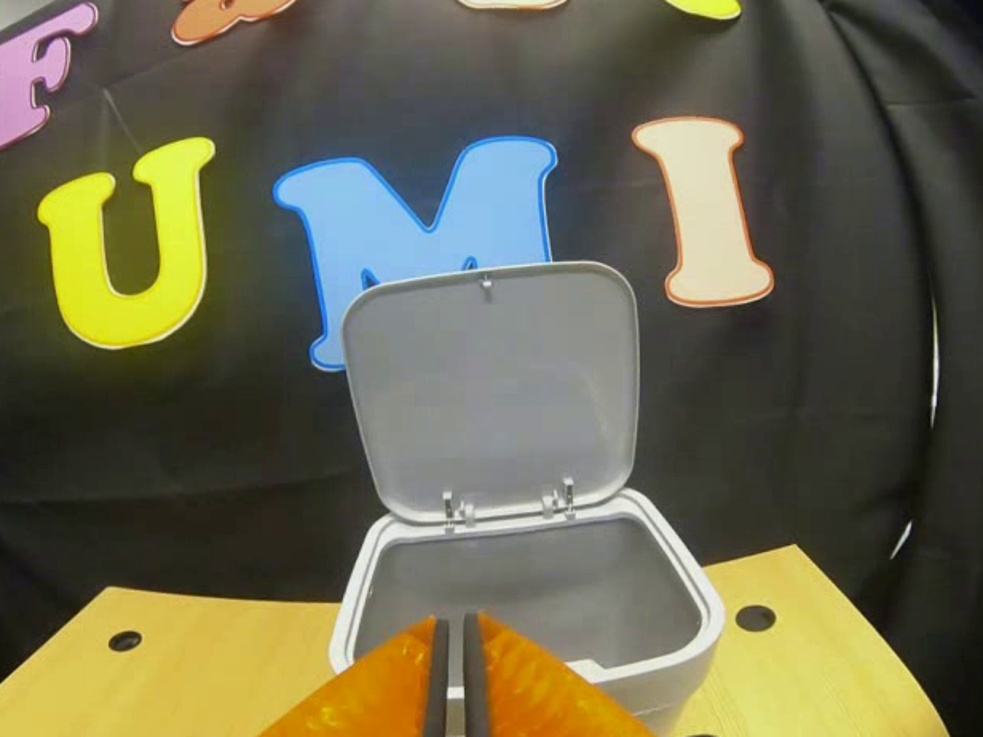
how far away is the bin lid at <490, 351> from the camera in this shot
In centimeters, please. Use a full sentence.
The range from the camera to the bin lid at <490, 351> is 34.3 centimeters.
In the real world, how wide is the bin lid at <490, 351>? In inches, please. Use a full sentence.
Measured across, the bin lid at <490, 351> comes to 8.1 inches.
